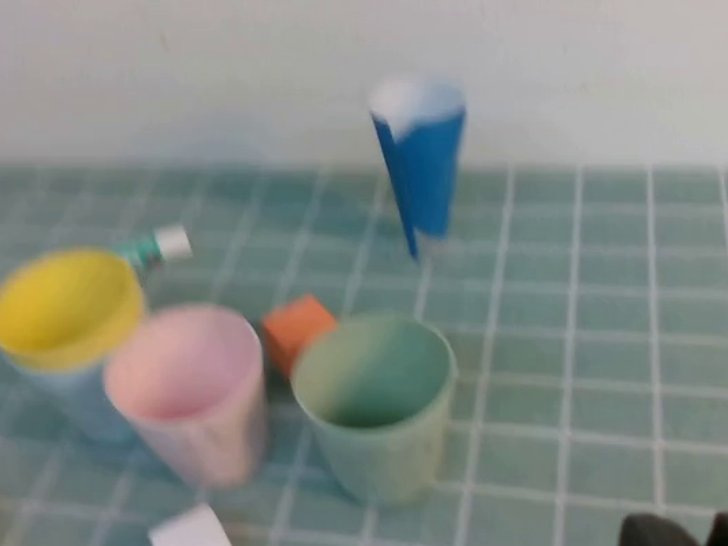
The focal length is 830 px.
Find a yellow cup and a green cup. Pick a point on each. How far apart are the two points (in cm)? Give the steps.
Yellow cup: pixel (69, 304), depth: about 48.4 cm
Green cup: pixel (373, 386), depth: about 43.8 cm
Offset across the image: about 18.0 cm
Depth offset = 48.4 - 43.8 = 4.6 cm
Total distance = sqrt(offset across the image^2 + depth offset^2) = sqrt(18.0^2 + 4.6^2) = 18.6 cm
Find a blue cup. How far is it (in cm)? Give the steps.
Pixel: (419, 114)
Edges: (409, 76), (448, 218)
Span in the image = sqrt((448 - 409)^2 + (218 - 76)^2) = 147 px
True span: about 9.0 cm
Depth = focal length * true span / span in the image = 830 * 9.0 / 147 = 50.8 cm
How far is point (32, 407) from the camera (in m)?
0.505
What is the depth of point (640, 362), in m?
0.475
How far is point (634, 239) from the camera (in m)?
0.540
